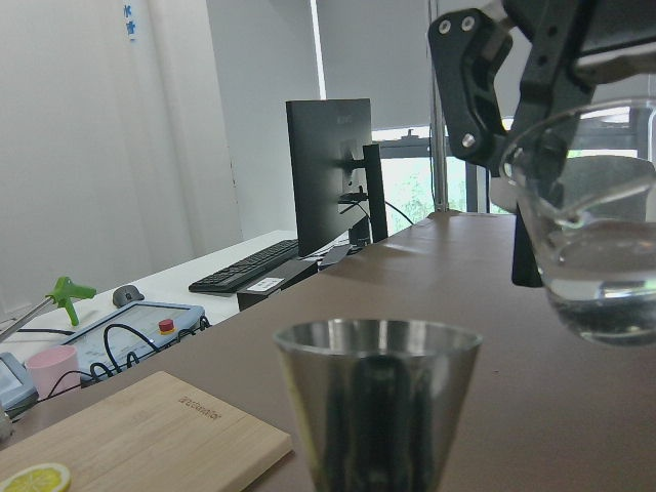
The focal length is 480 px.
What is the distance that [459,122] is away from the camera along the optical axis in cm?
20.8

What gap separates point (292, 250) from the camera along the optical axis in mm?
1448

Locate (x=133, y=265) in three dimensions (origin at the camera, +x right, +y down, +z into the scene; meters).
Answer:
(-1.106, 0.098, 2.708)

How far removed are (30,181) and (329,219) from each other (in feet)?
6.104

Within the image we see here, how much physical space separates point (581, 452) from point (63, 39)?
2715mm

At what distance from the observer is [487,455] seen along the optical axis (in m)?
0.430

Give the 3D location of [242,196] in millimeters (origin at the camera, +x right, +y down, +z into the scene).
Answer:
(-439, -267, 2429)

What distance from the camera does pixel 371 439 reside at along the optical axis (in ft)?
0.638

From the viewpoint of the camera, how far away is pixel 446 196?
1.371 m

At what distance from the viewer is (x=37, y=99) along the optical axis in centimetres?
226.3

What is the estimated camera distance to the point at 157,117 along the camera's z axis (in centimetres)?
244.9

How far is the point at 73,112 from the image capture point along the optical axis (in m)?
2.394

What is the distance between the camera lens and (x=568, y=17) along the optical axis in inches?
6.72

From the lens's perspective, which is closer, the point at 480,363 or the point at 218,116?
the point at 480,363

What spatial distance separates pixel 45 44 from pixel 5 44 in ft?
0.568

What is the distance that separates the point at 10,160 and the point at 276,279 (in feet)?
5.942

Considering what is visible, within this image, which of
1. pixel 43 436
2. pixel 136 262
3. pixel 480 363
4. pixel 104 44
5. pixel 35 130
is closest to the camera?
pixel 43 436

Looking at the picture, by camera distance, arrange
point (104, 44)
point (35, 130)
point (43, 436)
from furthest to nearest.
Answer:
1. point (104, 44)
2. point (35, 130)
3. point (43, 436)

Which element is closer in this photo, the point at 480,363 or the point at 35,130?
the point at 480,363

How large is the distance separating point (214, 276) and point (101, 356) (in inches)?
17.60

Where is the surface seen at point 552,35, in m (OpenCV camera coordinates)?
(0.084, -0.080, 0.178)

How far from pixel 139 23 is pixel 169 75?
26.6 cm

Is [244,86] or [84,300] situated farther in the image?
[244,86]
